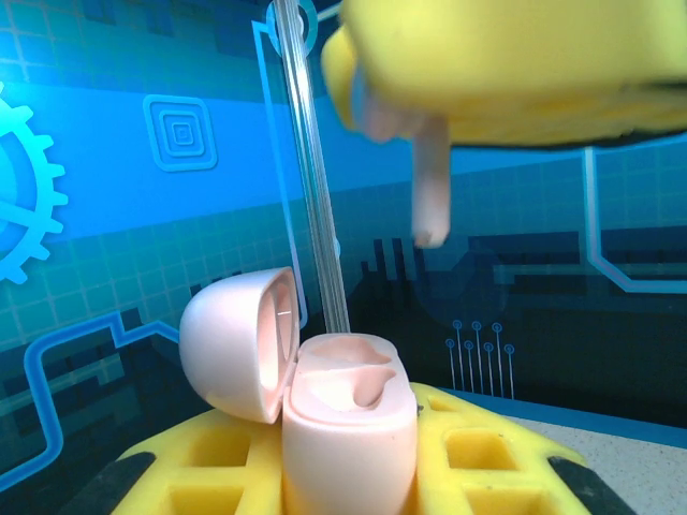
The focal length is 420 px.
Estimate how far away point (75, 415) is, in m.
0.526
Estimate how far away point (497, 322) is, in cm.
73.9
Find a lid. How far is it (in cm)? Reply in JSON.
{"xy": [239, 329], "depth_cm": 5.8}
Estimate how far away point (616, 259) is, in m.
0.611
